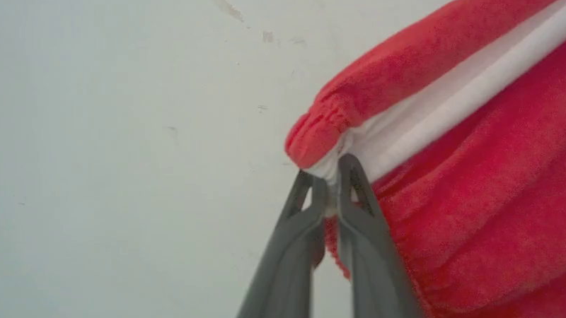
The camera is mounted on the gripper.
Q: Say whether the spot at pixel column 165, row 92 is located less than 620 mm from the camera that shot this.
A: yes
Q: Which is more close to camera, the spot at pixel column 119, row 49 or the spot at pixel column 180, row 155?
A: the spot at pixel column 119, row 49
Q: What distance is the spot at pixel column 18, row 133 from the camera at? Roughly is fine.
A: ~452 mm
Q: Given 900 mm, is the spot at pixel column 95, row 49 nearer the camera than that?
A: yes
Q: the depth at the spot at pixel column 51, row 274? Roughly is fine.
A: ~511 mm
